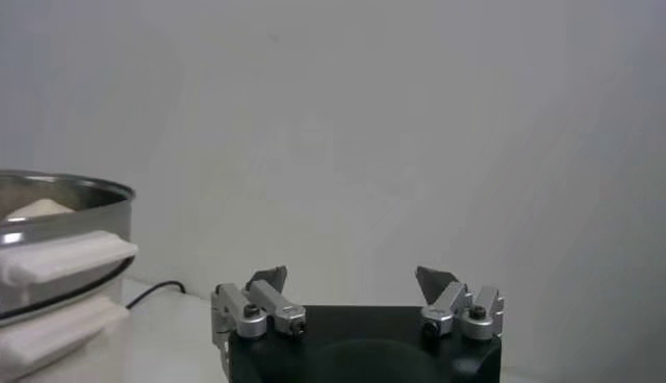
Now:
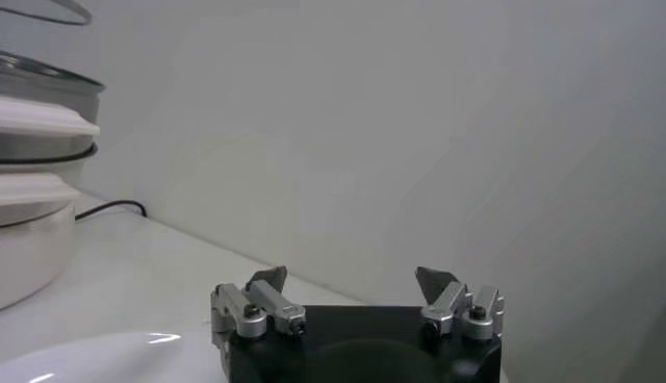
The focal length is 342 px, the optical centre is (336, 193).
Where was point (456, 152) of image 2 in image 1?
[482, 184]
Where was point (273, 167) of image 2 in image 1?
[301, 226]
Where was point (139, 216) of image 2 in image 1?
[179, 294]
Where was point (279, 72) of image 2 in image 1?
[291, 134]
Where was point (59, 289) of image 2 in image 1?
out of view
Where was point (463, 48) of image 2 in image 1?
[470, 81]
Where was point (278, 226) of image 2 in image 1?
[315, 284]
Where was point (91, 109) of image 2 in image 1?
[125, 224]
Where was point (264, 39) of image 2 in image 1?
[272, 105]
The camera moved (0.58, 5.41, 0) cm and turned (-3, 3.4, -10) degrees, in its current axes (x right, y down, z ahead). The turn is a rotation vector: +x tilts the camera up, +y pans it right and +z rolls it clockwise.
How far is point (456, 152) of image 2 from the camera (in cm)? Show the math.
In image 1: (482, 184)
Lens distortion: small
Corrected for the turn = (482, 184) rotated by (3, -3.4, 10) degrees = (460, 190)
Disparity in y = 190 − 152 = 38 px
Pixels from centre = 190 − 193 = -3 px
Depth = (focal length × move down − pixels from centre × move ahead) ÷ disparity = (342 × 5.41 − (-3) × 0) ÷ 38 = (1850.22 − 0) ÷ 38 = 1850.22 ÷ 38 = 48.7 cm
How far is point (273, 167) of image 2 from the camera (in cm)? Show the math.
In image 1: (301, 226)
Lens distortion: small
Corrected for the turn = (301, 226) rotated by (3, -3.4, 10) degrees = (277, 200)
Disparity in y = 200 − 167 = 33 px
Pixels from centre = 200 − 193 = 7 px
Depth = (focal length × move down − pixels from centre × move ahead) ÷ disparity = (342 × 5.41 − 7 × 0) ÷ 33 = (1850.22 − 0) ÷ 33 = 1850.22 ÷ 33 = 56.1 cm
